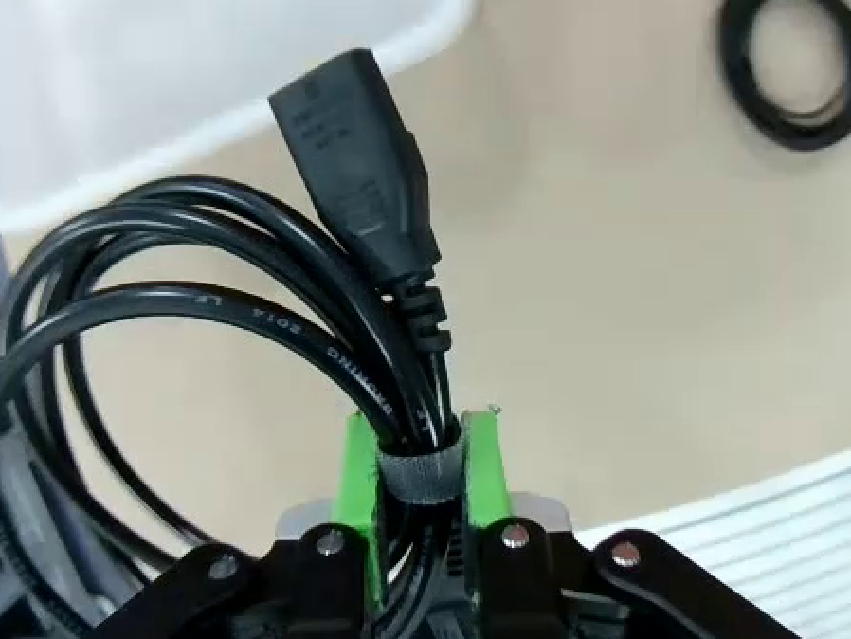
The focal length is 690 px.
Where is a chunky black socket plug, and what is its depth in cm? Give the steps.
Location: (361, 165)
Edge pixels: (317, 68), (413, 278)
Span in pixels = sqrt((413 - 317)^2 + (278 - 68)^2) = 231 px
True span: about 4.2 cm
Distance = focal length * true span / span in pixels = 690 * 4.2 / 231 = 12.5 cm
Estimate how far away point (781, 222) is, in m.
0.42
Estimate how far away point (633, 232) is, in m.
0.43
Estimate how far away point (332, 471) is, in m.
0.48
